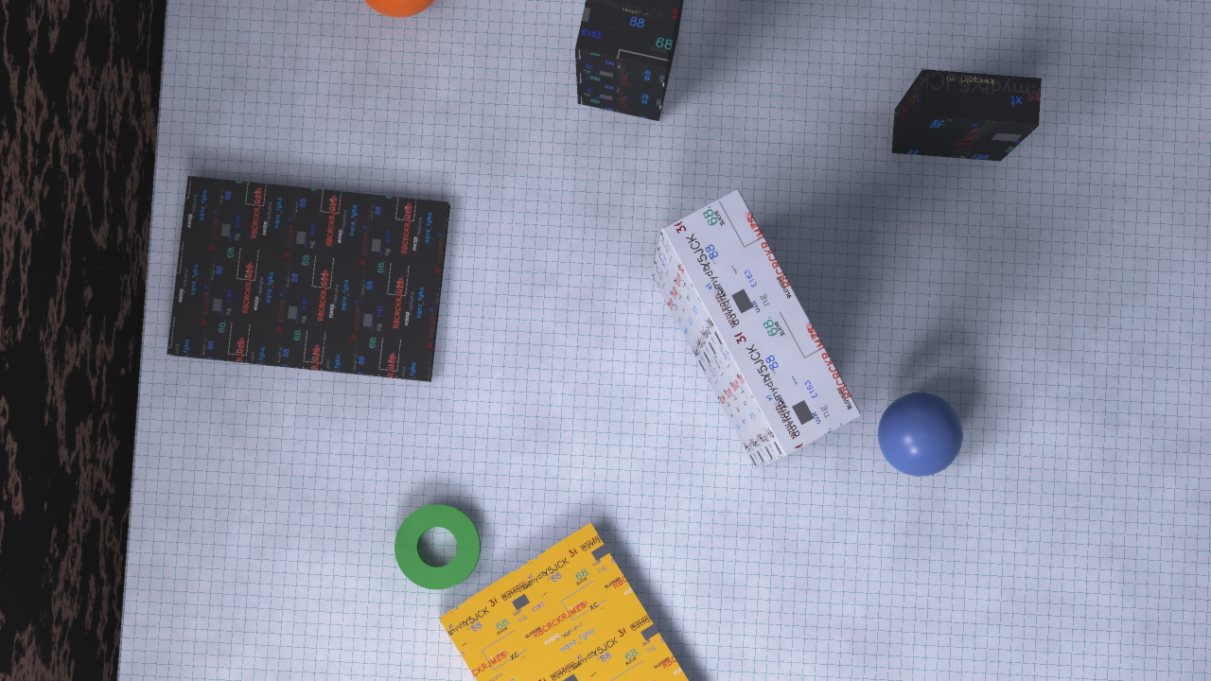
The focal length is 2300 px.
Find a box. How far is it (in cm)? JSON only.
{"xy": [749, 330], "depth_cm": 156.1}
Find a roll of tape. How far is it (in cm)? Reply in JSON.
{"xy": [413, 535], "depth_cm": 182.5}
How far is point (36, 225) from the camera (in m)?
2.102
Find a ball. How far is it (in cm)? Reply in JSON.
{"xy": [920, 434], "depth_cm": 178.5}
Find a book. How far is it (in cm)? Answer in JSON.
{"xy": [308, 278], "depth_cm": 184.4}
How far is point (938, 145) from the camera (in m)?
1.818
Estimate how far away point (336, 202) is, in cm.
184.9
